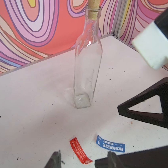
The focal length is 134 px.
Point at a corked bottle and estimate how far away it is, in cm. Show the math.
Location: (87, 65)
Endpoints: (75, 50), (102, 51)
Span in pixels = √((102 - 75)² + (51 - 50)²) = 27 px
Real span ≈ 6.0 cm
Depth = focal length · real span / span in pixels = 134 · 6.0 / 27 = 29.8 cm
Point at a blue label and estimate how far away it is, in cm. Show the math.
Location: (110, 146)
Endpoints: (96, 140), (125, 149)
Span in pixels = √((125 - 96)² + (149 - 140)²) = 30 px
Real span ≈ 7.3 cm
Depth = focal length · real span / span in pixels = 134 · 7.3 / 30 = 32.6 cm
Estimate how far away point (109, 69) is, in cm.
54.0
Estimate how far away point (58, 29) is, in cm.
56.4
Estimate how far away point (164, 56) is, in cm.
10.4
